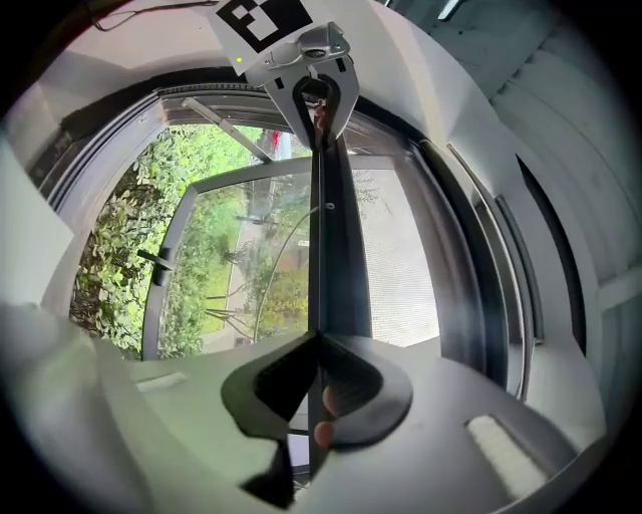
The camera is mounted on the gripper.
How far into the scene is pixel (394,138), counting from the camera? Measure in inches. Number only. 13
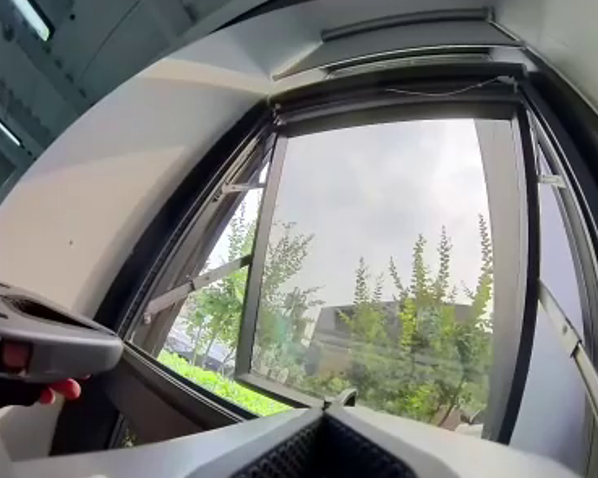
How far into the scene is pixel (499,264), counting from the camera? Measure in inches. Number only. 16
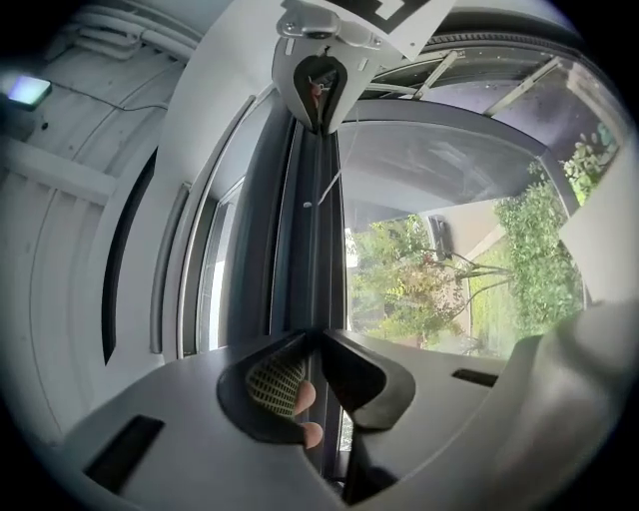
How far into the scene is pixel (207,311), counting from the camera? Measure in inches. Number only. 20
